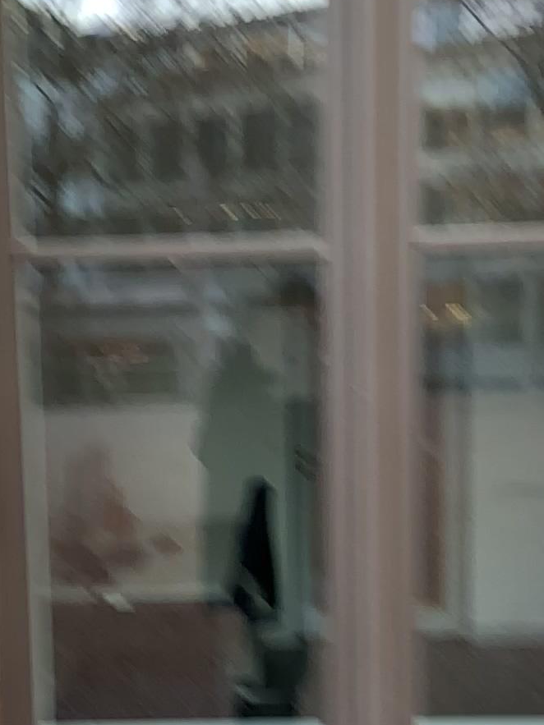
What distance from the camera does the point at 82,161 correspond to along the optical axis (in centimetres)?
191

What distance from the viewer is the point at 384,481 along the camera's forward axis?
184cm

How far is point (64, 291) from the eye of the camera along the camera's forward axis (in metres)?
1.91

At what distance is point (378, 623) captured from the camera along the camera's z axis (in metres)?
1.84

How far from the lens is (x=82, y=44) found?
1.91 meters

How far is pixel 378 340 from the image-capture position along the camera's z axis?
1.83 metres

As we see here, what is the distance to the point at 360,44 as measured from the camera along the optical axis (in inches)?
72.4

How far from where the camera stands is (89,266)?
1899 mm

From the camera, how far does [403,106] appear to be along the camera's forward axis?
1852mm
